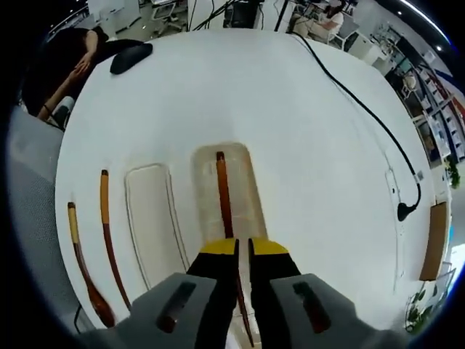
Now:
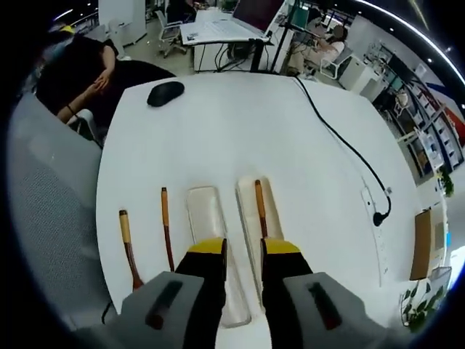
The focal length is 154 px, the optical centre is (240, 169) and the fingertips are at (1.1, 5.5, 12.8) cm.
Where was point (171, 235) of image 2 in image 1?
[112, 235]
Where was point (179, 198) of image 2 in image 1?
[121, 182]
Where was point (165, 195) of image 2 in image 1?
[105, 180]
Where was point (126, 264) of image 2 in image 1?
[79, 267]
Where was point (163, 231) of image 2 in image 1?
[102, 230]
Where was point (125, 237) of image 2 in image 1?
[73, 236]
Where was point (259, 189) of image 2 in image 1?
[222, 165]
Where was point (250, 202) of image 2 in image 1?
[208, 182]
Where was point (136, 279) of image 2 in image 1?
[90, 285]
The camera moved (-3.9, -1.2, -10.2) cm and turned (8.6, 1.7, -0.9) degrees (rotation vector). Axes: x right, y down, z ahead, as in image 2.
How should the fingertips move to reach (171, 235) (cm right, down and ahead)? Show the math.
Match in image 1: (112, 235)
Lens distortion: too large to triangulate
Estimated depth ~ 19.7 cm
Right of the camera ~ -10.2 cm
Down from the camera ~ 9.7 cm
From the fingertips = (right, down, depth) - fingertips = (-10.2, 9.7, 19.7) - (1.1, 5.5, 12.8) = (-11.3, 4.2, 6.9) cm
Is that point where the fingertips would close? no
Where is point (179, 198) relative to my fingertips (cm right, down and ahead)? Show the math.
Match in image 1: (121, 182)
Lens distortion: too large to triangulate
Estimated depth ~ 22.5 cm
Right of the camera ~ -9.5 cm
Down from the camera ~ 4.4 cm
From the fingertips = (right, down, depth) - fingertips = (-9.5, 4.4, 22.5) - (1.1, 5.5, 12.8) = (-10.6, -1.1, 9.7) cm
Is that point where the fingertips would close? no
